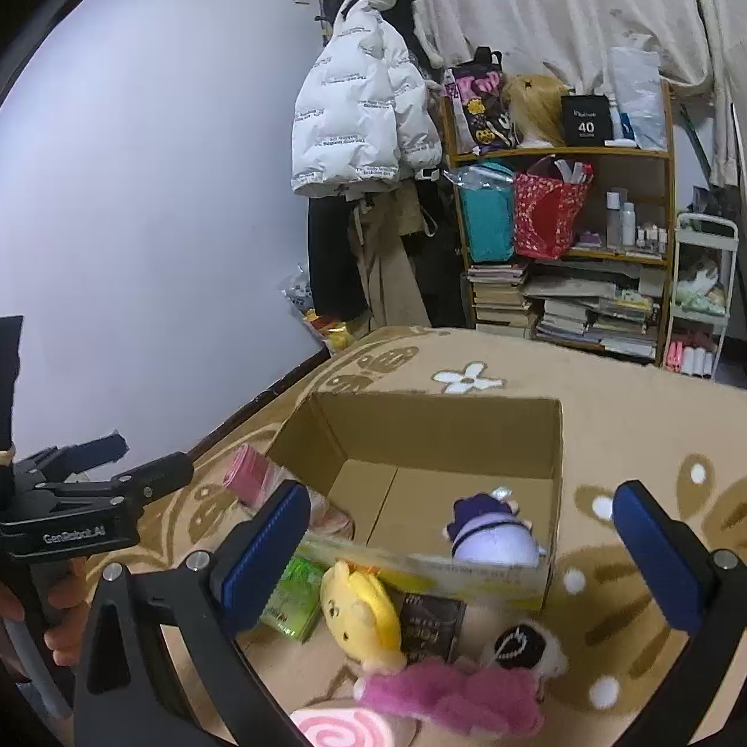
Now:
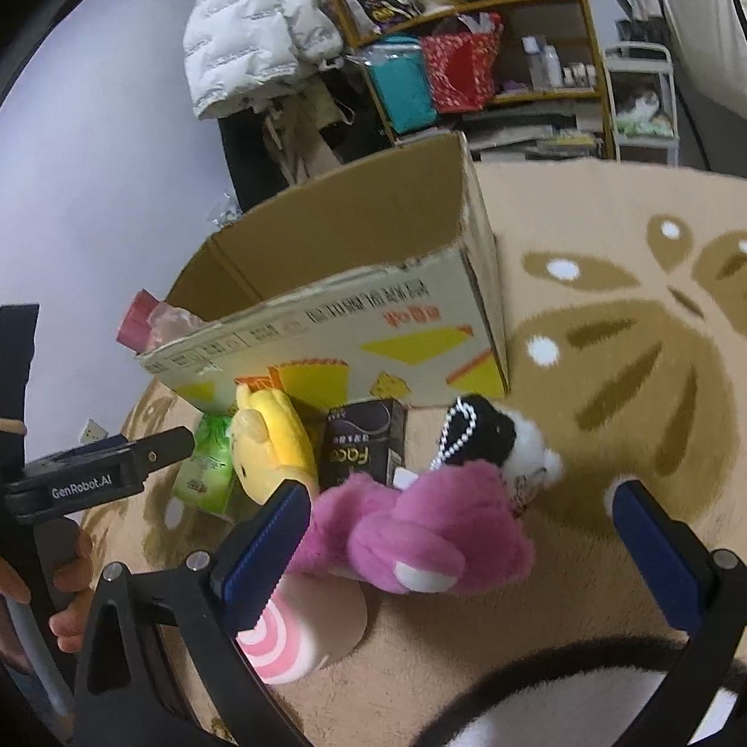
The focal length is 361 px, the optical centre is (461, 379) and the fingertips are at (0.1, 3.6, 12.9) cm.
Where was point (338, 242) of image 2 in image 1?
[430, 443]
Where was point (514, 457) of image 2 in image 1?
[541, 663]
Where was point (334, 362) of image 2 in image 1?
[426, 578]
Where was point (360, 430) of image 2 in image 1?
[433, 618]
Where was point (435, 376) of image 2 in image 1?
[498, 598]
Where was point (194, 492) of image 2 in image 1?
[274, 618]
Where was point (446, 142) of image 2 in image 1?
[547, 402]
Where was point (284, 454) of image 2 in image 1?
[386, 640]
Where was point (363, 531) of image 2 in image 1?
[450, 703]
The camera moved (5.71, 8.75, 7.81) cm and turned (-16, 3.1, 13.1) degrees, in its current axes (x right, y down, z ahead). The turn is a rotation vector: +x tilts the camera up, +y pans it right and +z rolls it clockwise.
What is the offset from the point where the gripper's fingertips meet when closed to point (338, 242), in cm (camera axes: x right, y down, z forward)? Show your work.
In image 1: (430, 443)
Lens distortion: too large to triangulate
Depth ≈ 27.7 cm
Right of the camera ≈ -10.4 cm
Down from the camera ≈ -11.6 cm
From the fingertips = (right, down, depth) - fingertips = (-10.4, -11.6, 27.7) - (0.1, 3.6, 12.9) = (-10.5, -15.2, 14.8) cm
Between the fingers? no
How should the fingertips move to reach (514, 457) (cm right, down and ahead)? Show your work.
In image 1: (541, 663)
Lens distortion: too large to triangulate
Depth ≈ 16.2 cm
Right of the camera = (x - centre x) * depth / focal length = (514 - 461) * 16.2 / 361 = 2.4 cm
Down from the camera = (y - centre y) * depth / focal length = (457 - 379) * 16.2 / 361 = 3.5 cm
From the fingertips = (right, down, depth) - fingertips = (2.4, 3.5, 16.2) - (0.1, 3.6, 12.9) = (2.3, -0.1, 3.3) cm
Between the fingers? no
